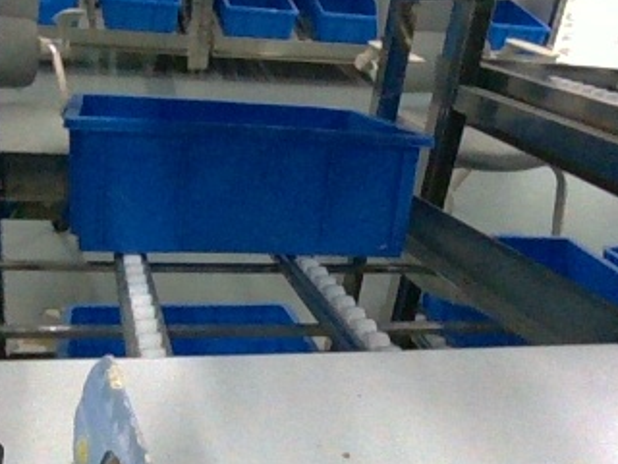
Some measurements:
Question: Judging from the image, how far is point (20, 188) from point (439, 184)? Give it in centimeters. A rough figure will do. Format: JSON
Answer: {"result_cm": 69}

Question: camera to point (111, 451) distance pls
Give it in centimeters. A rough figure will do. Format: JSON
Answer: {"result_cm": 28}

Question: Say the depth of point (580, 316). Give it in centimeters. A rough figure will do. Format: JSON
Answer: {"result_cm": 83}

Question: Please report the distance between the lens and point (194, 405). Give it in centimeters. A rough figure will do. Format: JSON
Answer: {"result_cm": 53}

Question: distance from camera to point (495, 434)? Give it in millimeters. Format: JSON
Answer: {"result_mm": 555}

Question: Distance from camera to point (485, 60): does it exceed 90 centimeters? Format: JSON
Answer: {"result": true}

